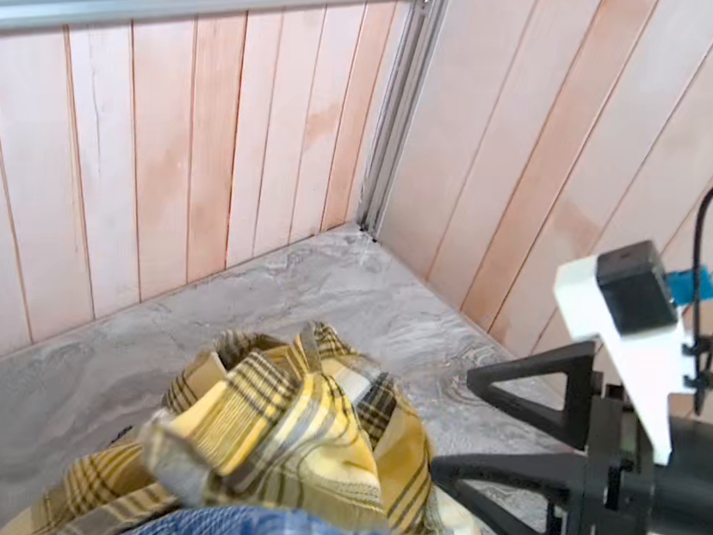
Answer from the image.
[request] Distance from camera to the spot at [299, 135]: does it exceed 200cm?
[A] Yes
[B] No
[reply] B
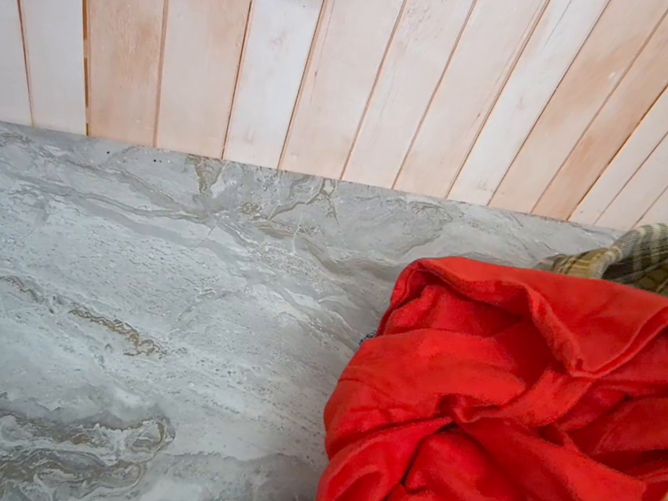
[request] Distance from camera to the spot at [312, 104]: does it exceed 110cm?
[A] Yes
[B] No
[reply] B
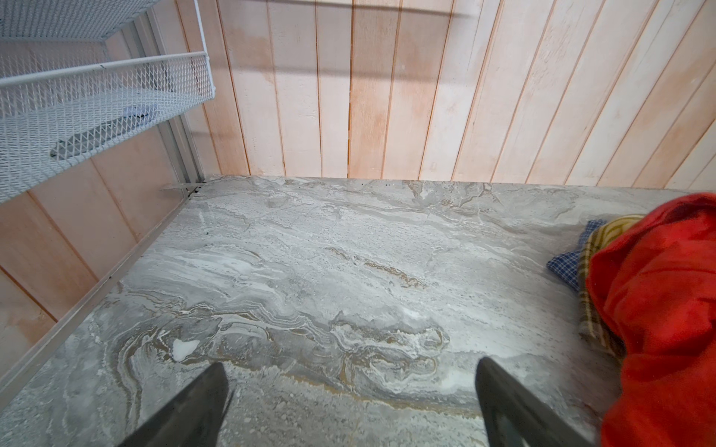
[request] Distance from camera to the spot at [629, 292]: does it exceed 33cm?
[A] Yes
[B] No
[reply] B
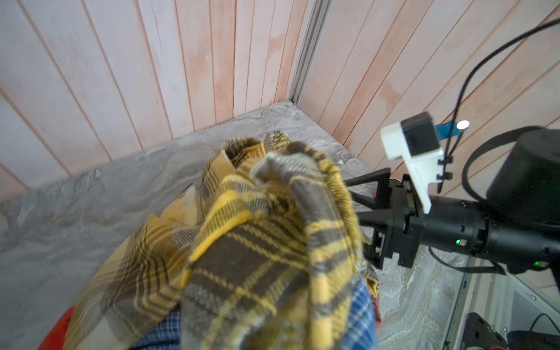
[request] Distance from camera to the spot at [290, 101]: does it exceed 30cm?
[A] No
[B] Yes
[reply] B
